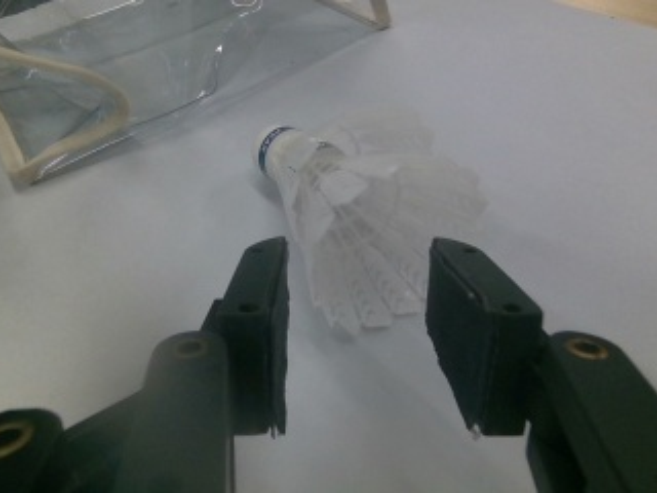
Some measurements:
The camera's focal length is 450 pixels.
* **farther of the surface at (157, 179) and the surface at (458, 313):** the surface at (157, 179)
* **range to the surface at (623, 305):** 152 millimetres
* **camera proximity the surface at (549, 210) vs the surface at (325, 430):** the surface at (325, 430)
* **estimated depth of the surface at (604, 317):** 150 millimetres
* **measured distance the surface at (549, 210) to the surface at (623, 305):** 47 millimetres
